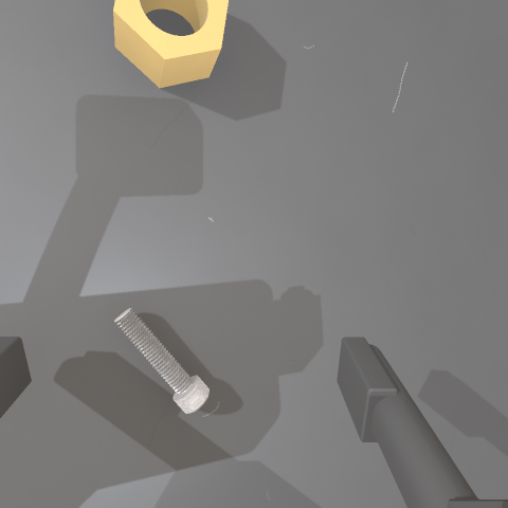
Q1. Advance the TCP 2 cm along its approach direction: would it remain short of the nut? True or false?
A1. True

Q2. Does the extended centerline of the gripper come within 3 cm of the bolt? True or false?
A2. True

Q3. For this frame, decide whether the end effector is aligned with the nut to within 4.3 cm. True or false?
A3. False

